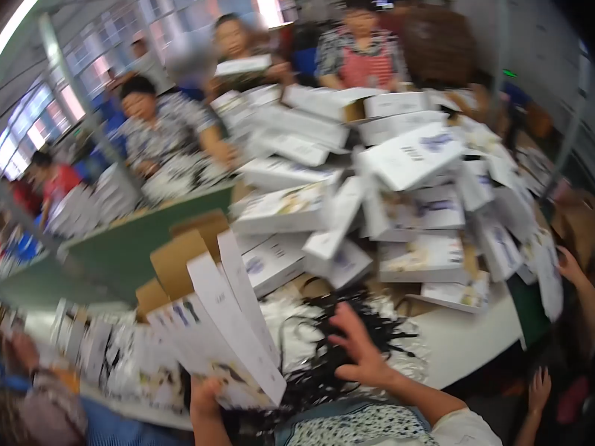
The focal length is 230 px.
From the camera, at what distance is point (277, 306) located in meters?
0.484

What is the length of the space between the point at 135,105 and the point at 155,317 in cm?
106.6

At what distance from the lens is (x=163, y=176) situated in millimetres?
950

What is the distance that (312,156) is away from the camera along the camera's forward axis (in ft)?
1.609

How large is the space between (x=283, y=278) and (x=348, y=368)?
300 millimetres

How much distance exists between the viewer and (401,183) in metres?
0.333

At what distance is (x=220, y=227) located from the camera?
0.284 meters

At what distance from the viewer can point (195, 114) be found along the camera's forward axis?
885 mm

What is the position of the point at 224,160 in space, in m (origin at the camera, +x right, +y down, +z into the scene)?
(-0.275, -0.241, 0.816)

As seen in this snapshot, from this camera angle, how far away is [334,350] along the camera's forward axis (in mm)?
382

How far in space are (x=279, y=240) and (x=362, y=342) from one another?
34.1cm

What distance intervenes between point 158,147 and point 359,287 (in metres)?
1.173

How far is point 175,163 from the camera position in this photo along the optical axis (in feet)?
3.133

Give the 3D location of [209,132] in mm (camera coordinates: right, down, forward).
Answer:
(-349, -366, 822)

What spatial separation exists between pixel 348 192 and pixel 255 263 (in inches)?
10.83

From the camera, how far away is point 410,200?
17.56 inches

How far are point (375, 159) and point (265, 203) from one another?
0.251m

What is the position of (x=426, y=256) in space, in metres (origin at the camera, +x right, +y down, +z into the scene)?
(0.273, 0.067, 0.422)
